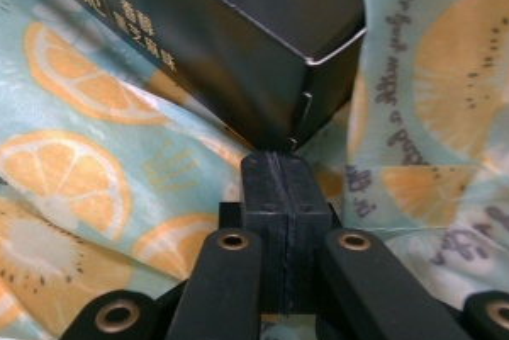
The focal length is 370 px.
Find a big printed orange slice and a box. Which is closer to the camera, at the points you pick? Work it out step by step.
Big printed orange slice: pixel (53, 164), depth: about 11.6 cm
Box: pixel (245, 22), depth: about 8.8 cm
Compare the depths: 8.8 < 11.6
Closer: box
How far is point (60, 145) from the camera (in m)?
0.117
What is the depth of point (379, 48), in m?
0.095
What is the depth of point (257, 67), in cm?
9.7
